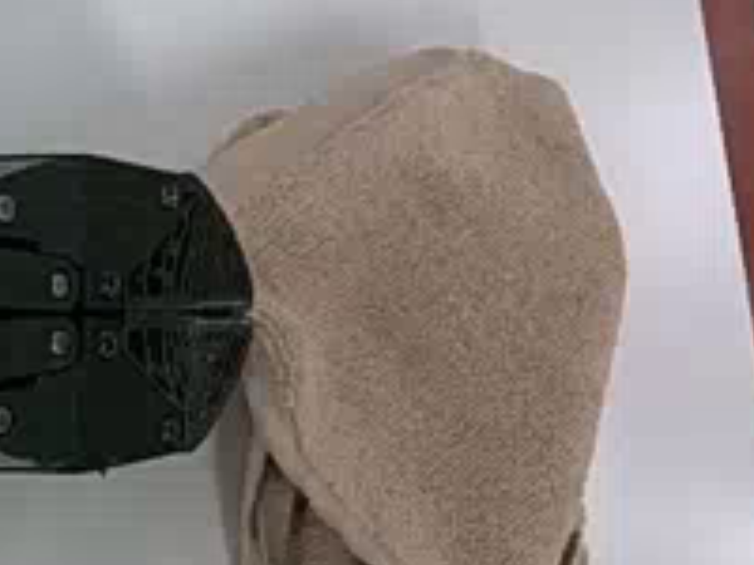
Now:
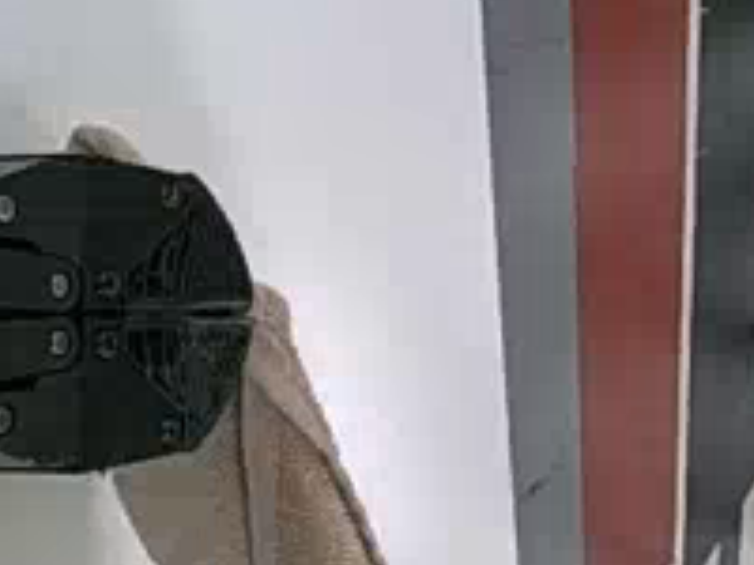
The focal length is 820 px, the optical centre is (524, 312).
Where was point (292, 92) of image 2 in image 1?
out of view
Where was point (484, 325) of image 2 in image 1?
[701, 106]
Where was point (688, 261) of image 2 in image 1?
out of view
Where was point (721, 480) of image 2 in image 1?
out of view
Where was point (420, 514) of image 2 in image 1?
[673, 313]
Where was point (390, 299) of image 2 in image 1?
[616, 64]
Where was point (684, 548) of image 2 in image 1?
out of view
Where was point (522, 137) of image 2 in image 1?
hidden
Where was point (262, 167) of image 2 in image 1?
out of view
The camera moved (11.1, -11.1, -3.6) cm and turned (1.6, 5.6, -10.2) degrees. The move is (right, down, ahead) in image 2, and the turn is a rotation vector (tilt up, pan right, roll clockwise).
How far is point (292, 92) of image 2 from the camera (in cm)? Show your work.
In image 1: out of view, so can't triangulate
Estimated depth ≈ 41.9 cm
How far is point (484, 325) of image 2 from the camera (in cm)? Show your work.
In image 1: (701, 106)
Lens distortion: small
Corrected for the turn = (701, 106) rotated by (-1.6, -5.6, 10.2) degrees = (649, 160)
Disparity in x = 649 − 484 = 165 px
Pixels from centre = 649 − 524 = 125 px
Depth = (focal length × move right − pixels from centre × move ahead) ÷ disparity = (820 × 11.1 − 125 × (-3.6)) ÷ 165 = (9102 − (-450)) ÷ 165 = 9552 ÷ 165 = 57.9 cm
